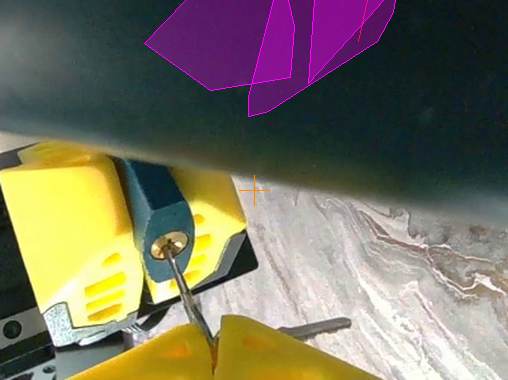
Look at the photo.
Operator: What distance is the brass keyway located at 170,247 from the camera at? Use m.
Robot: 0.106
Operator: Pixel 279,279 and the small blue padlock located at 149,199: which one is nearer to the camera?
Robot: small blue padlock located at 149,199
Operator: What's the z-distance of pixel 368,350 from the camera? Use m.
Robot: 0.237
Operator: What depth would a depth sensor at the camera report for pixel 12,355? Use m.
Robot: 0.167
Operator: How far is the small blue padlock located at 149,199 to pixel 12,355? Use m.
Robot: 0.112
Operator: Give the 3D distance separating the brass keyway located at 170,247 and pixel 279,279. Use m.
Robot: 0.247
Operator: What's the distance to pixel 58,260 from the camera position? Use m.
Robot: 0.101
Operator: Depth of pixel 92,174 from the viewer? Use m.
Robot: 0.100
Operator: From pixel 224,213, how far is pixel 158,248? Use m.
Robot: 0.020
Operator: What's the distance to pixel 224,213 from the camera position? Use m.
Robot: 0.117
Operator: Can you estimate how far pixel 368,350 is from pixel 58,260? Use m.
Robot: 0.174
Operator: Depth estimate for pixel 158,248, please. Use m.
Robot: 0.105
